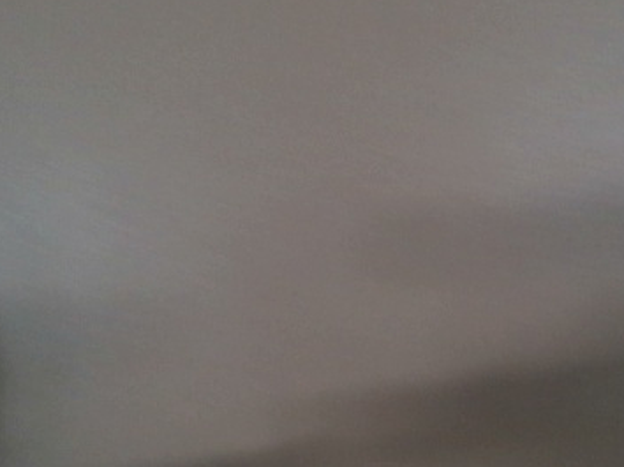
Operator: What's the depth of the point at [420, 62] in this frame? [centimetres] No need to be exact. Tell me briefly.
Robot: The camera is separated from the point at [420, 62] by 27 centimetres.
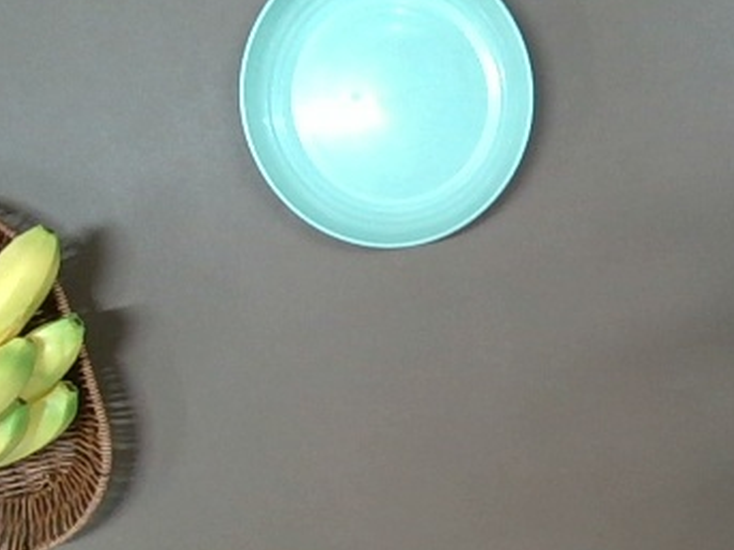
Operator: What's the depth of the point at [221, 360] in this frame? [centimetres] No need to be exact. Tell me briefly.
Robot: The camera is separated from the point at [221, 360] by 64 centimetres.
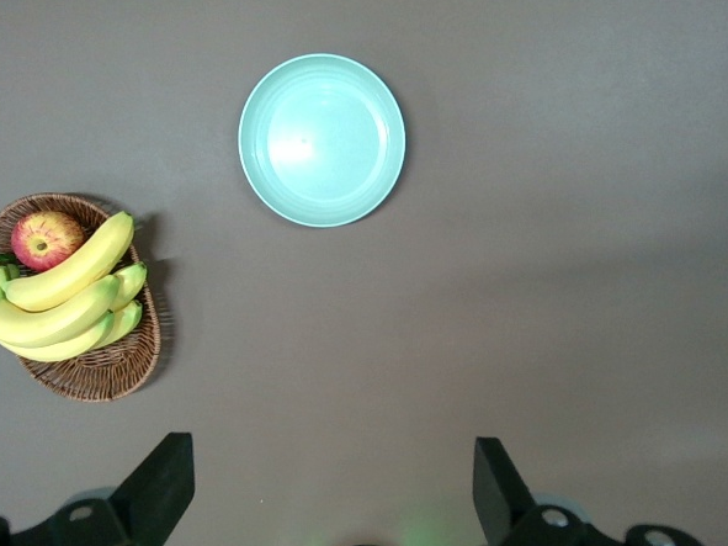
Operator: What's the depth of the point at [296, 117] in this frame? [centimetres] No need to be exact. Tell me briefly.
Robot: The camera is separated from the point at [296, 117] by 58 centimetres.
